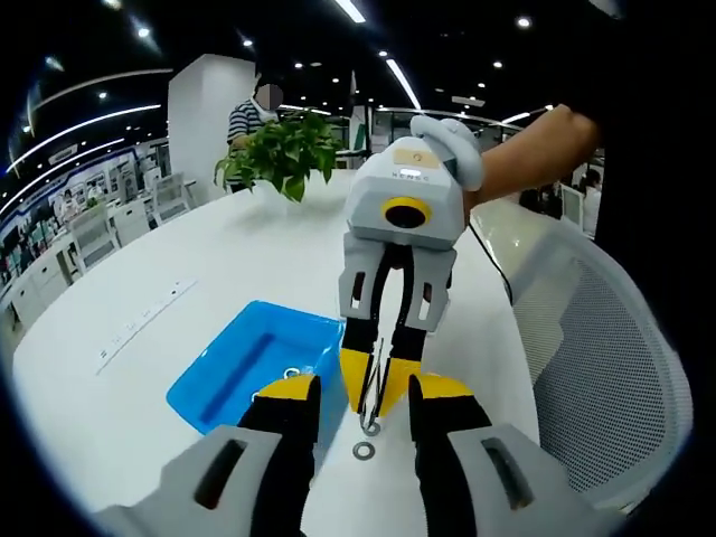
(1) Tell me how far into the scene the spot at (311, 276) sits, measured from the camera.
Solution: Roughly 41.3 cm.
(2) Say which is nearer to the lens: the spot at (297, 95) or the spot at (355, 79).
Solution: Closer: the spot at (355, 79)
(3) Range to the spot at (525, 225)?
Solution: It's roughly 321.2 cm from the lens.
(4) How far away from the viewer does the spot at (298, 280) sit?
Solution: It's 40.4 cm away.
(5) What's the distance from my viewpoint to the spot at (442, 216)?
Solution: About 12.5 cm.
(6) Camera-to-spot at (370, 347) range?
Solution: Depth: 15.5 cm.
